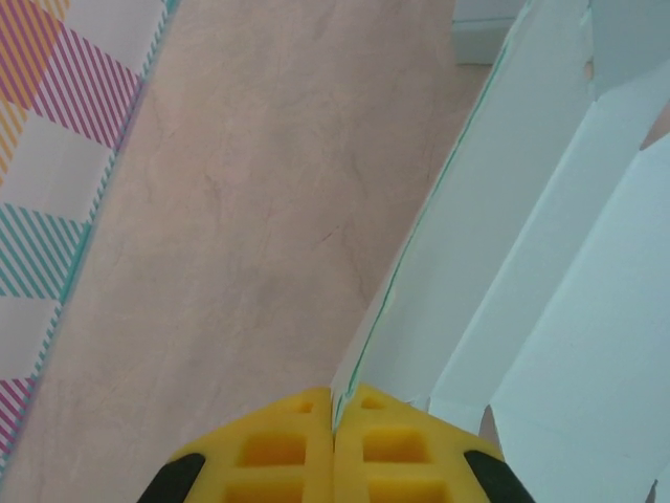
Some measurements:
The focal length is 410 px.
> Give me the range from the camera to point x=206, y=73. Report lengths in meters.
Roughly 0.405 meters.
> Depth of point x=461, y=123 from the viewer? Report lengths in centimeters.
30.0 centimeters, roughly.
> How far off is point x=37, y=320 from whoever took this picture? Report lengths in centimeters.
42.8 centimeters.
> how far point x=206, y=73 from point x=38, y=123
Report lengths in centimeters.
Looks like 16.3 centimeters.
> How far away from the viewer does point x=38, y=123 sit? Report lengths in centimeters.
Roughly 38.1 centimeters.
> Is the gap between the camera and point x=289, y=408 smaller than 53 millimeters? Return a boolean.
False
